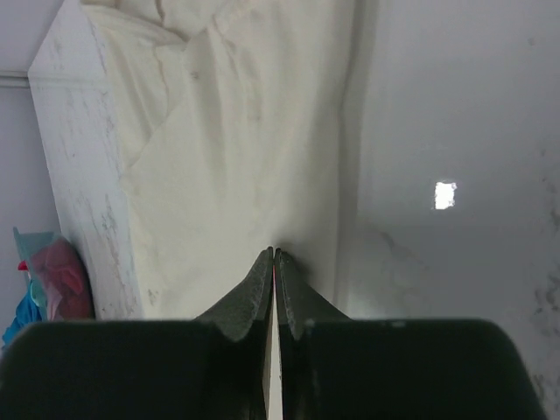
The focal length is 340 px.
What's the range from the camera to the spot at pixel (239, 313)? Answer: roughly 3.2 inches
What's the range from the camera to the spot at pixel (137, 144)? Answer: roughly 10.6 inches
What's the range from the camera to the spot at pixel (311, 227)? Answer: roughly 5.9 inches
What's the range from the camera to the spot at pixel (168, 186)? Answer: roughly 9.6 inches
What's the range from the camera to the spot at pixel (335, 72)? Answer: roughly 4.9 inches
